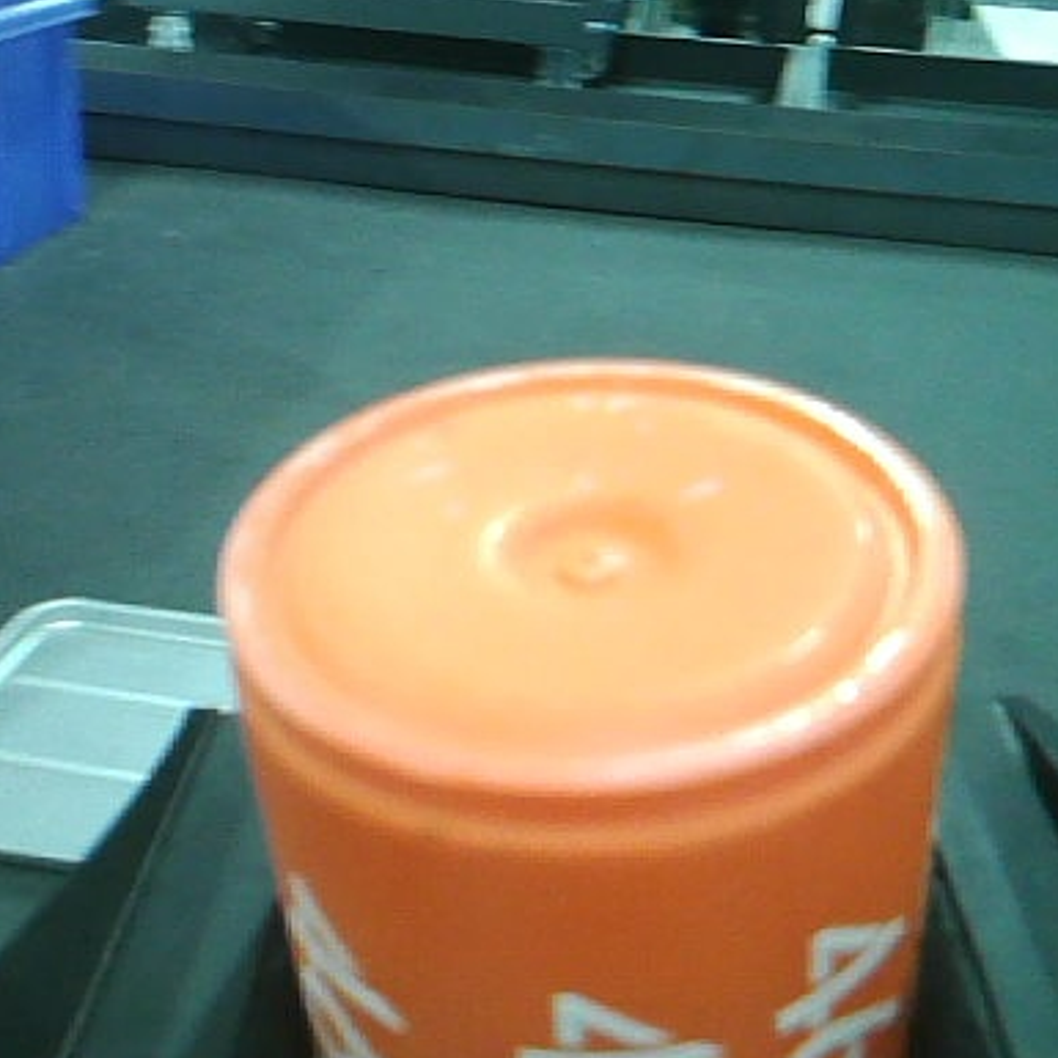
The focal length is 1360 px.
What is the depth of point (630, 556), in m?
0.086
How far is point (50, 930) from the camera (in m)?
0.090
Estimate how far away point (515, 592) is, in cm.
8.3
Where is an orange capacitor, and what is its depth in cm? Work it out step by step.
Location: (592, 688)
Edges: (248, 743), (943, 743)
Size in pixels = 943 - 248 = 695 px
Physical size ≈ 4.2 cm
Distance from the camera = focal length * physical size / size in pixels = 1360 * 4.2 / 695 = 8.2 cm
